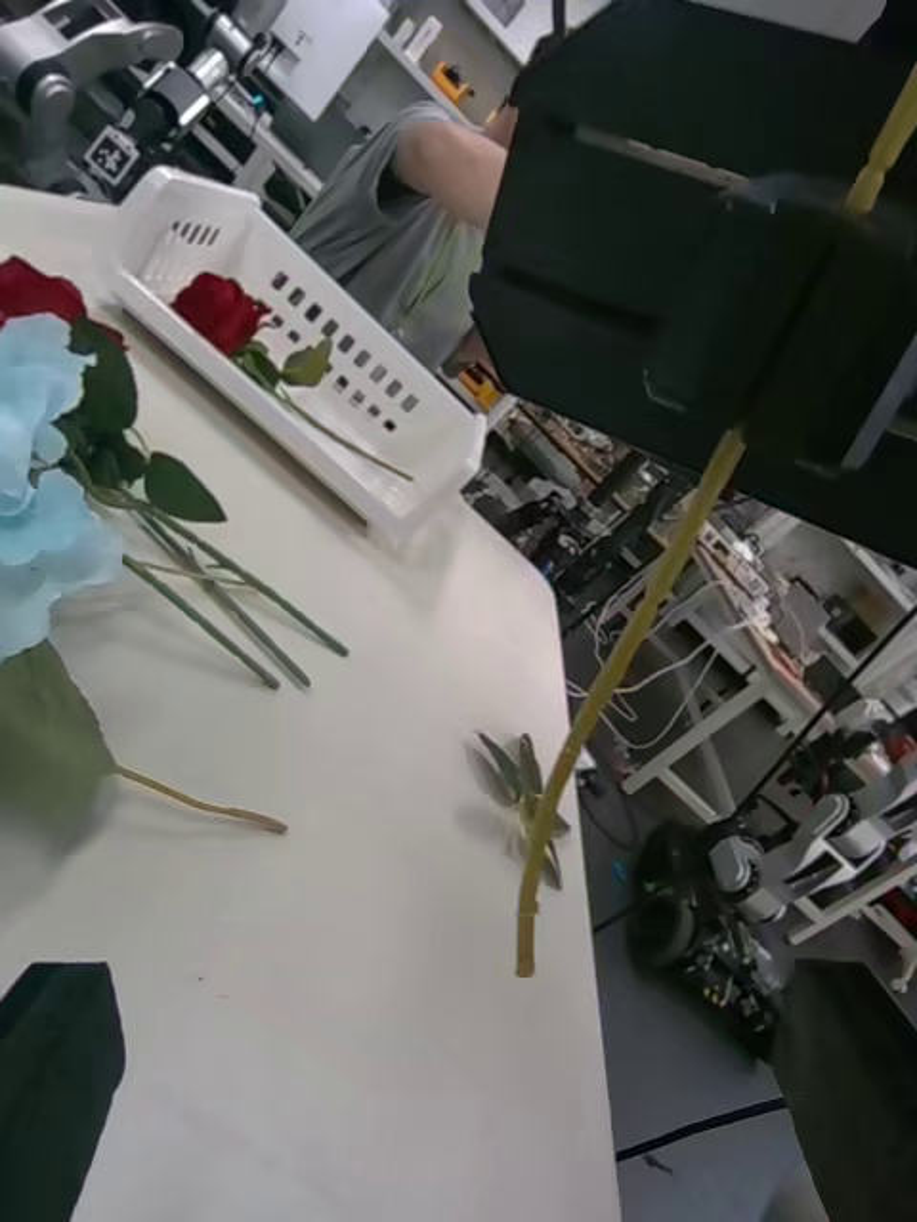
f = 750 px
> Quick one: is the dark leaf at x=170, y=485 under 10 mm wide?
no
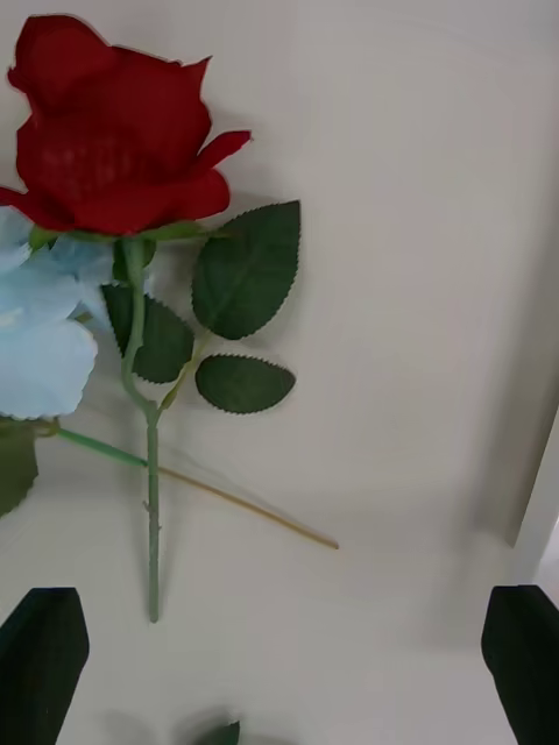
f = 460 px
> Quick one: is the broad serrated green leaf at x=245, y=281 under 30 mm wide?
no
